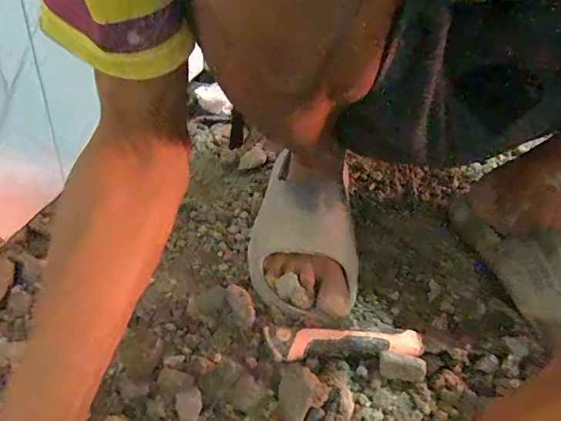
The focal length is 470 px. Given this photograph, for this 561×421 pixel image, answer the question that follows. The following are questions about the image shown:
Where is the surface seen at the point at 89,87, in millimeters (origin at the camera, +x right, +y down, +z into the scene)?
(-245, -157, 597)

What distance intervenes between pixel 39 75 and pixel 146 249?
0.287 meters

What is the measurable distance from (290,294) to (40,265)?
0.281 meters

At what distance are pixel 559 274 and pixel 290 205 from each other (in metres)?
0.293

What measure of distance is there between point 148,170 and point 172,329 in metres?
0.179

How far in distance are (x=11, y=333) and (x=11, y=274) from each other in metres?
0.071

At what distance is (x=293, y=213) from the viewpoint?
1.798 ft

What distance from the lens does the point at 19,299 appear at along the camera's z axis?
48.4 centimetres

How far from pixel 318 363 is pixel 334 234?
0.152 m

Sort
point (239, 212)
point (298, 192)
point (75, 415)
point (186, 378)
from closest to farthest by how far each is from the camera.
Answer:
point (75, 415), point (186, 378), point (298, 192), point (239, 212)

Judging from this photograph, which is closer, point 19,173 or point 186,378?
point 186,378

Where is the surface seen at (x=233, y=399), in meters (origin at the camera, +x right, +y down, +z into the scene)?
(-0.039, 0.158, 0.390)

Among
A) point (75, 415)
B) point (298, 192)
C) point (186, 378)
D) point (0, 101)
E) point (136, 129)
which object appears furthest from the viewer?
point (298, 192)

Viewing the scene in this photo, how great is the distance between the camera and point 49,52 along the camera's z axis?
524 mm

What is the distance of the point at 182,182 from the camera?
391mm

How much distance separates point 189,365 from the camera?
415 millimetres

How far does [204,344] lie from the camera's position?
1.451 feet

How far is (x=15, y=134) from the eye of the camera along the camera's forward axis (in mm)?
504

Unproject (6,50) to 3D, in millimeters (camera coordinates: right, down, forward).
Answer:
(-276, -161, 470)

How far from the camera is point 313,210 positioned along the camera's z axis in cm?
53.4

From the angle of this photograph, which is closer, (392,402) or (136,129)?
(136,129)

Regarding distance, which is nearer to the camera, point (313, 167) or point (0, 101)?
point (0, 101)

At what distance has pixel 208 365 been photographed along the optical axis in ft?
1.364
